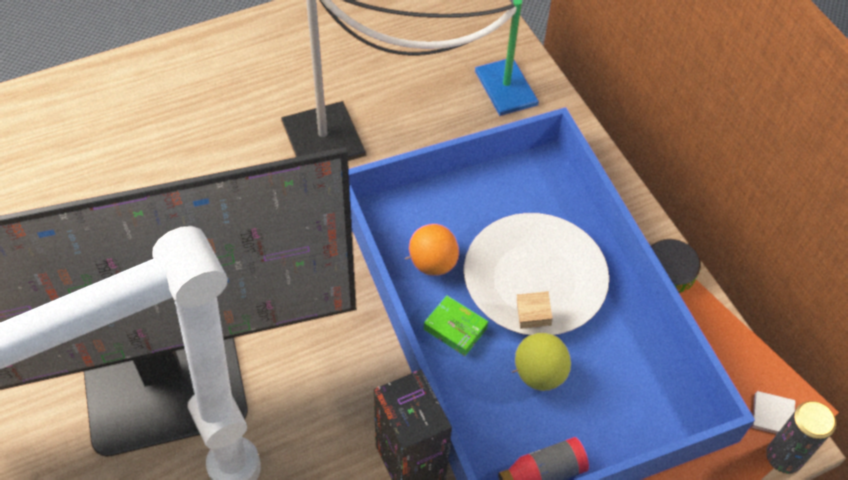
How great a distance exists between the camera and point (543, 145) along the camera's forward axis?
5.774ft

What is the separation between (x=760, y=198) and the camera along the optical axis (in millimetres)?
1845

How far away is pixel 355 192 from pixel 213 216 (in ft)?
1.655

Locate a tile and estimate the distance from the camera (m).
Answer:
[771,412], 1.485 m

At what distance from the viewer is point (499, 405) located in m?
1.488

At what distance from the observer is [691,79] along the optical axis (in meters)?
1.915

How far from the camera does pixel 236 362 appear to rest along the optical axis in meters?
1.509

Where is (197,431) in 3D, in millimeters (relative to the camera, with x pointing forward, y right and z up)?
(1447, -318, -269)

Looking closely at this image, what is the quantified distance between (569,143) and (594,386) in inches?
16.92

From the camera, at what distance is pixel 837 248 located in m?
1.693

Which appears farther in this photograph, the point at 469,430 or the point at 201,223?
the point at 469,430

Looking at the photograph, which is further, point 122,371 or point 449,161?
point 449,161

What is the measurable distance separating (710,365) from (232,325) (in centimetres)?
67.2

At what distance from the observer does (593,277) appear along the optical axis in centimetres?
159.6

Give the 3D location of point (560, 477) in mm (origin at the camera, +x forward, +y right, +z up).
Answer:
(1394, 185, -321)

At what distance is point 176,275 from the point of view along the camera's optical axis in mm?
983

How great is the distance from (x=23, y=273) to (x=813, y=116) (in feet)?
3.907

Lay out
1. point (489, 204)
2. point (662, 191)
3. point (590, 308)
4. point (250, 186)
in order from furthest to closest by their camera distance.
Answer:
point (662, 191) > point (489, 204) > point (590, 308) > point (250, 186)
